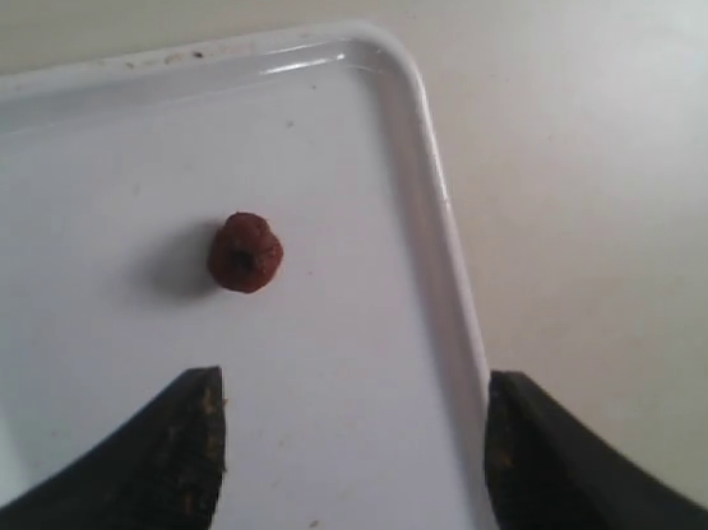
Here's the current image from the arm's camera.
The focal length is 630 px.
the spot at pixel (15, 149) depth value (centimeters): 19.3
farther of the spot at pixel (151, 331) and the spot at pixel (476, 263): spot at pixel (476, 263)
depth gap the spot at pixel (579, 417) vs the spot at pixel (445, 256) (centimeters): 5.1
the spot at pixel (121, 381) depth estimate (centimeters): 21.5
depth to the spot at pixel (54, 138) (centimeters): 19.7
